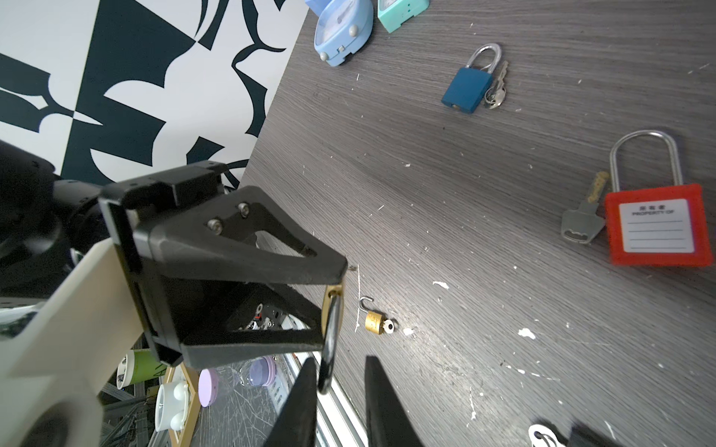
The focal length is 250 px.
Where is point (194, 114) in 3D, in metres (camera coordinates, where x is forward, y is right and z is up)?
(0.555, -0.327, 0.232)

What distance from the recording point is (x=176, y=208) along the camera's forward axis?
0.123 meters

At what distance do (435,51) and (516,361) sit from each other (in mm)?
317

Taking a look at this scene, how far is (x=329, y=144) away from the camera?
40.7cm

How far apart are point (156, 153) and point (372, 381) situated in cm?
65.8

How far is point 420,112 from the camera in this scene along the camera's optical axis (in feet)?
0.991

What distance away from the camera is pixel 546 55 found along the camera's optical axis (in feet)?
0.736

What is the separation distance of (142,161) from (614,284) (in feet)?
2.431

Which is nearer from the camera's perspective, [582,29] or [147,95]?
[582,29]

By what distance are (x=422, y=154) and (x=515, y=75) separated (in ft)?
0.346

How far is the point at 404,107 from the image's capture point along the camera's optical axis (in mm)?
319

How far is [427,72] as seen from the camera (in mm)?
304

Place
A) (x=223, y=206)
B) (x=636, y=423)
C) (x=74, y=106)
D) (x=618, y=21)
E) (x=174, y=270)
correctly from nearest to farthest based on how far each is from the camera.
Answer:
1. (x=174, y=270)
2. (x=223, y=206)
3. (x=636, y=423)
4. (x=618, y=21)
5. (x=74, y=106)

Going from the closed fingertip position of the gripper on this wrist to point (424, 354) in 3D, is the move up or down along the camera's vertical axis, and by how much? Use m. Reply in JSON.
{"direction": "down", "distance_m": 0.071}

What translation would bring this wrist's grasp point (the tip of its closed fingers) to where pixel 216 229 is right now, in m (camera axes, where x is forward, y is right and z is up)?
(0.024, -0.058, 0.049)

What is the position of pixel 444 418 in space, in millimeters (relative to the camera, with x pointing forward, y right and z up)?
(232, 95, -167)

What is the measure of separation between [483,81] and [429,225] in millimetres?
142

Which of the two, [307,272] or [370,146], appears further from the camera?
[370,146]

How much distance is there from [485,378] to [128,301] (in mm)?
262

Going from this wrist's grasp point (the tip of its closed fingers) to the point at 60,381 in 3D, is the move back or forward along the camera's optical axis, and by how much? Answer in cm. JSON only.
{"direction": "back", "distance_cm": 1.9}

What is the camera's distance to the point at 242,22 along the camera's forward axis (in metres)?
0.527

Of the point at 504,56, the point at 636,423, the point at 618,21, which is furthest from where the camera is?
the point at 504,56

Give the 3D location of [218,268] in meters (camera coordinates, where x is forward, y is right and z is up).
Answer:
(0.107, -0.053, -0.017)

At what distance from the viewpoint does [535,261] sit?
206 millimetres

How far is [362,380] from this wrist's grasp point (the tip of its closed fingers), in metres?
0.237

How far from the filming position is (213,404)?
20.05 inches

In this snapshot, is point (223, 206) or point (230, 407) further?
point (230, 407)
